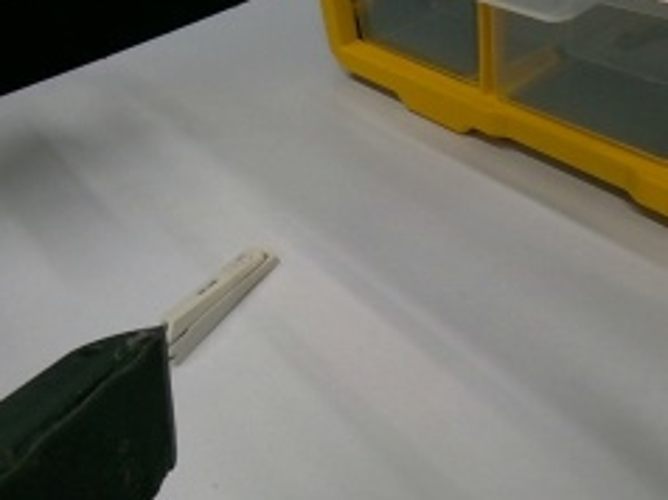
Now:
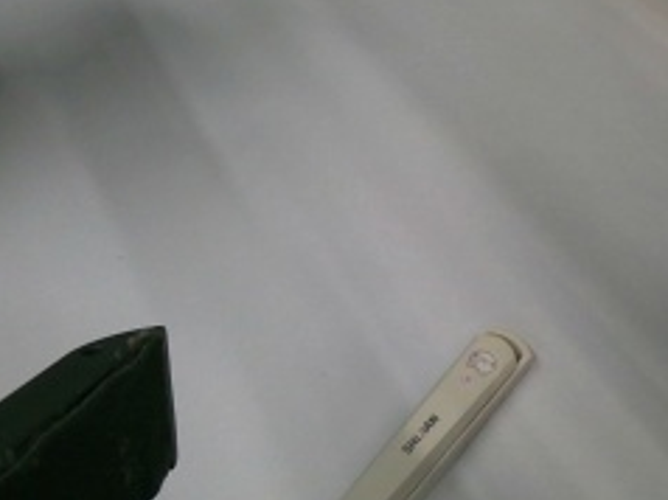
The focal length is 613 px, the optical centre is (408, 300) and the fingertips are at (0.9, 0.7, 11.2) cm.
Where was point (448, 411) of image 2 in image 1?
[221, 278]
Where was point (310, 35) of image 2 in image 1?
[162, 138]
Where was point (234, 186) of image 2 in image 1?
[117, 218]
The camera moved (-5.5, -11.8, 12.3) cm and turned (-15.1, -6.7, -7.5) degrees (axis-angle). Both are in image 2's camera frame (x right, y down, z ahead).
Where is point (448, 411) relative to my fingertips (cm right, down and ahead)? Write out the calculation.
Same point in image 1: (221, 278)
Lens distortion: small
Without the rotation = (221, 278) rotated by (15.1, 6.7, 7.5) degrees = (305, 93)
Shift in y = 93 - 411 = -318 px
Pixels from centre = 93 - 300 = -207 px
Depth = (focal length * move down - pixels from centre * move ahead) / shift = (613 * (-11.8) - (-207) * 12.3) / (-318) = (-7233.4 - (-2546.1)) / (-318) = -4687.3 / (-318) = 14.7 cm
Right of the camera = (x - centre x) * depth / focal length = (448 - 408) * 14.7 / 613 = 1.0 cm
Down from the camera = (y - centre y) * depth / focal length = (411 - 300) * 14.7 / 613 = 2.7 cm
Offset = (right, down, depth) - fingertips = (1.0, 2.7, 14.7) - (0.9, 0.7, 11.2) = (0.1, 2.0, 3.5) cm
If I closed now, would that point be between the fingertips? no
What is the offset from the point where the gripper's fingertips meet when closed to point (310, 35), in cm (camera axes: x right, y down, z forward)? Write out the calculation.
Same point in image 1: (162, 138)
Lens distortion: small
Without the rotation = (162, 138) rotated by (15.1, 6.7, 7.5) degrees = (254, -72)
Shift in y = -72 - 35 = -107 px
Pixels from centre = -72 - 300 = -372 px
Depth = (focal length * move down - pixels from centre * move ahead) / shift = (613 * (-11.8) - (-372) * 12.3) / (-107) = (-7233.4 - (-4575.6)) / (-107) = -2657.8 / (-107) = 24.8 cm
Right of the camera = (x - centre x) * depth / focal length = (310 - 408) * 24.8 / 613 = -4.0 cm
Down from the camera = (y - centre y) * depth / focal length = (35 - 300) * 24.8 / 613 = -10.7 cm
Offset = (right, down, depth) - fingertips = (-4.0, -10.7, 24.8) - (0.9, 0.7, 11.2) = (-4.9, -11.4, 13.6) cm
If I closed now, would that point be between the fingertips? no
